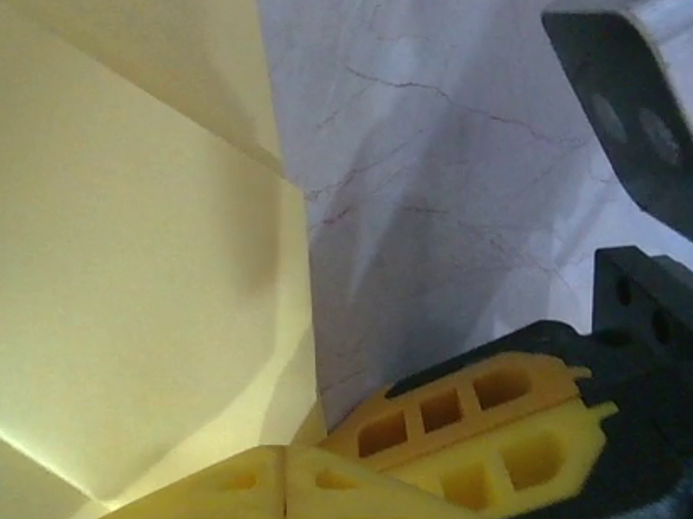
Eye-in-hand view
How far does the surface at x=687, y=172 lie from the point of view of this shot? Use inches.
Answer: The depth is 3.8 in.
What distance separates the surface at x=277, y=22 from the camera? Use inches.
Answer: I'd say 3.8 in.
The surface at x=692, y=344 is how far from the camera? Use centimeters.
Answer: 12.1 cm.
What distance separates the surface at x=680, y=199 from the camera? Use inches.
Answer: It's roughly 4.1 in from the lens.
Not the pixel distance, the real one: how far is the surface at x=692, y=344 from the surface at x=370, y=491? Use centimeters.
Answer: My estimate is 7.3 cm.
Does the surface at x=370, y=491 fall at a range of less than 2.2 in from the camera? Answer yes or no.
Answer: No.
